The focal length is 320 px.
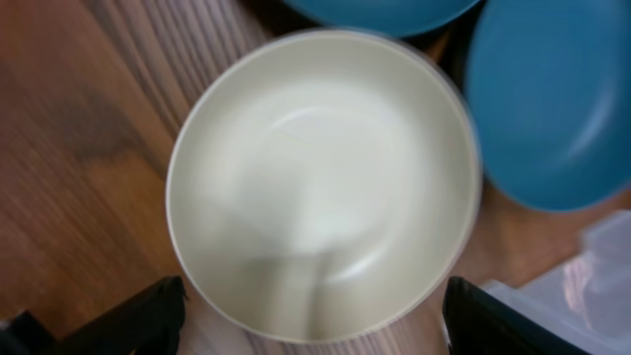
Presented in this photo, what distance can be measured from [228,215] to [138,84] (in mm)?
105

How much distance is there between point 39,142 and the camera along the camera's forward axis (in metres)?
0.199

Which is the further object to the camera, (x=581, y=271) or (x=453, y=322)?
(x=581, y=271)

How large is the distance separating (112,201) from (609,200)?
0.451 meters

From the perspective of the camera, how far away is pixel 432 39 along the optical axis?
0.798 ft

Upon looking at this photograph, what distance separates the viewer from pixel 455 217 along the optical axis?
232mm

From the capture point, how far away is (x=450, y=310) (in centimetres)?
9.2

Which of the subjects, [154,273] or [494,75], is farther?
[494,75]

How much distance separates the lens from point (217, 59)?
21.2 centimetres

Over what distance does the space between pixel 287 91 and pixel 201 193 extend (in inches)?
3.58

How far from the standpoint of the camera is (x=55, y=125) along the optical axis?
19.9 centimetres

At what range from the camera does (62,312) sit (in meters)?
0.224

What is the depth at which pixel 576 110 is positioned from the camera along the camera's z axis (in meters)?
0.286

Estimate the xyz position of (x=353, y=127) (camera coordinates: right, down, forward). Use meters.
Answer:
(0.028, -0.039, 0.244)

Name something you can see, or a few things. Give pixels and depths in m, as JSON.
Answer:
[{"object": "cream bowl", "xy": [320, 182], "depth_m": 0.247}]

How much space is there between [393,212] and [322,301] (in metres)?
0.090

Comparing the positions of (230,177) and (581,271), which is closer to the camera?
(230,177)

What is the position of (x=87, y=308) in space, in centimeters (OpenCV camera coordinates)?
(-16.5, 9.3, 22.7)
